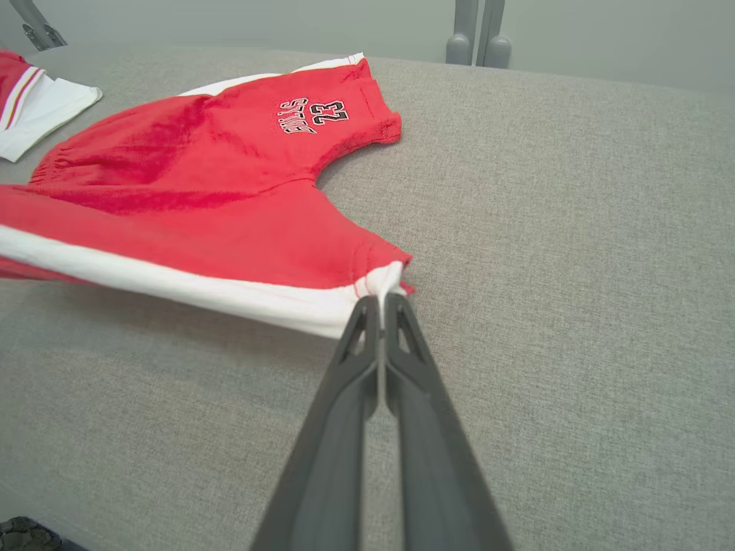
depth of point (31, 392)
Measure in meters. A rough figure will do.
0.27 m

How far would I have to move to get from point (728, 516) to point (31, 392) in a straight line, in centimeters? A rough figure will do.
44 cm

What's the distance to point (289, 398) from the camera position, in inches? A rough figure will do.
9 in

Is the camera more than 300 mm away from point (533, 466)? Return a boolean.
false

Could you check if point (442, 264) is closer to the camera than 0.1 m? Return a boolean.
false

